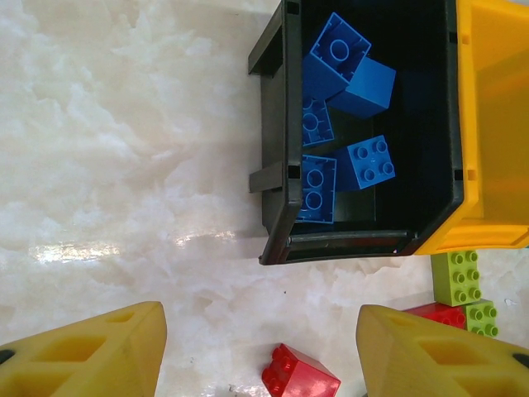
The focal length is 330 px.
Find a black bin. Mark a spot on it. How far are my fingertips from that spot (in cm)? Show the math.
Where the fingertips would meet: at (261, 320), depth ≈ 9.4 cm
Black bin: at (277, 165), depth ≈ 18.4 cm
Ahead = object depth - fingertip depth = 18.4 - 9.4 = 9.0 cm
Right of the fingertips ≈ 0.9 cm
Down from the fingertips ≈ -5.4 cm
Distance = sqrt(ahead^2 + right^2 + down^2) = sqrt(9.0^2 + 0.9^2 + (-5.4)^2) = 10.5 cm
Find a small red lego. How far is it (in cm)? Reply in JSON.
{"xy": [299, 376], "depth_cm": 21.8}
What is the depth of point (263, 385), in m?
0.242
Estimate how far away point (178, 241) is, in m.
0.229
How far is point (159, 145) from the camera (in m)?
0.229
